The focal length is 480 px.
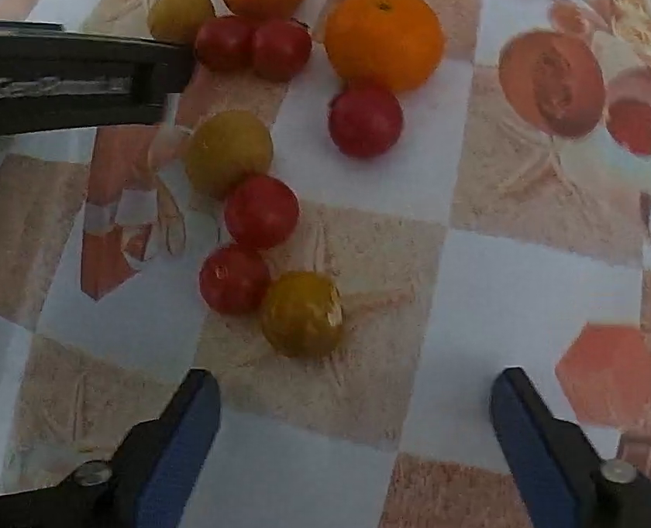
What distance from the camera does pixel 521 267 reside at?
130mm

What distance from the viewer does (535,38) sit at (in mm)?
157

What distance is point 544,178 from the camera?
13.8 centimetres

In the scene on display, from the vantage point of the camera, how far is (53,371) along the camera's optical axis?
142 mm

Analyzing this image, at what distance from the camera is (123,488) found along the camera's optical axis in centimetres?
7.1

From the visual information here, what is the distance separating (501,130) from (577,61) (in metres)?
0.05

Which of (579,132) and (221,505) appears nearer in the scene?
(221,505)

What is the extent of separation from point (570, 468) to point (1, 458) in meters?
0.18

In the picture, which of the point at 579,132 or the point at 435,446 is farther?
the point at 579,132

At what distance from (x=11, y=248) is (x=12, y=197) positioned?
2.5 cm

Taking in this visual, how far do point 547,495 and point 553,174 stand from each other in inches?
4.01

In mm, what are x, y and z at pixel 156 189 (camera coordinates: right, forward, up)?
(-59, 158, 26)

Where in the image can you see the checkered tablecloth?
(521, 285)

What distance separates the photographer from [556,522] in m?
0.07

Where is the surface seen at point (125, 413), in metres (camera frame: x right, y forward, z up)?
(-0.062, 0.134, -0.046)

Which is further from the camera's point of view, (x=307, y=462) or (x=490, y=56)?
(x=490, y=56)

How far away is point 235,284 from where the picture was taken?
0.12 metres

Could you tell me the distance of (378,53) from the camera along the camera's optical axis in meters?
0.13
